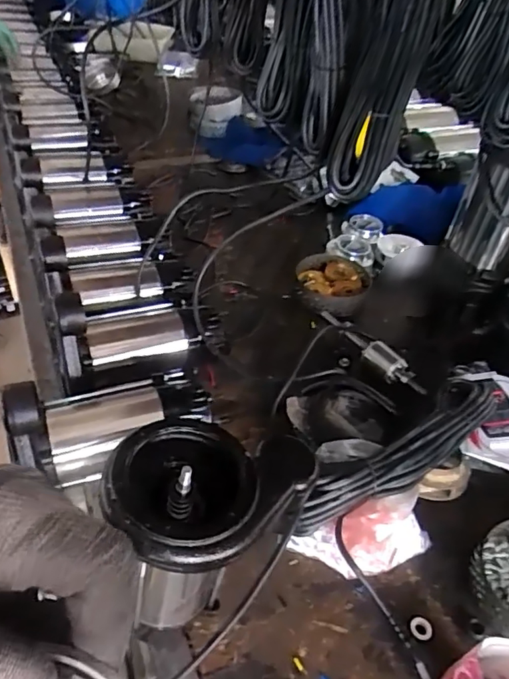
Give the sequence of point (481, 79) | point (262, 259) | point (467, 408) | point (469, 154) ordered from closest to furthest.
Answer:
point (467, 408) < point (481, 79) < point (262, 259) < point (469, 154)

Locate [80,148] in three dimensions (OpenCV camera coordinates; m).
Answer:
(-0.361, -0.394, 1.112)

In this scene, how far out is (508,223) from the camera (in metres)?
0.836

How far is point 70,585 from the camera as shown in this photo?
0.171 m

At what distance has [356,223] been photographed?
3.596 feet

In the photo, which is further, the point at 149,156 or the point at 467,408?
the point at 149,156

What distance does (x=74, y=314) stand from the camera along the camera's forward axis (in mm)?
650

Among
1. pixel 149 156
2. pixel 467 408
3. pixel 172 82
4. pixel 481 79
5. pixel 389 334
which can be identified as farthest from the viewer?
pixel 172 82

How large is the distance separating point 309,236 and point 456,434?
22.54 inches

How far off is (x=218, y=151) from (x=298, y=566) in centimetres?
101.4

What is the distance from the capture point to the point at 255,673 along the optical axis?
511mm

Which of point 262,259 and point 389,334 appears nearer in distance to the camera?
point 389,334

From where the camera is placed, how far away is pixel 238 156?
1267mm

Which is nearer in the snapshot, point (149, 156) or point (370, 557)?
point (370, 557)

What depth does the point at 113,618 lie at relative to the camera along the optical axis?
0.174 m

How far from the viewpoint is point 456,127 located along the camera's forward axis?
4.285 ft

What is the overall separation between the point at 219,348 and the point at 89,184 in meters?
0.479

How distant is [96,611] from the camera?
6.78 inches

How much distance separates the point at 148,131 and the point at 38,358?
82.1 centimetres

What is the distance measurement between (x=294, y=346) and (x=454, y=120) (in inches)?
32.62

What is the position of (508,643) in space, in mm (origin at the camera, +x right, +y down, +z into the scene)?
(225, 270, 471)

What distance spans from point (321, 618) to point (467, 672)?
0.150m

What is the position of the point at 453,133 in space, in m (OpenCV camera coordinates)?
(0.461, -0.477, 1.282)
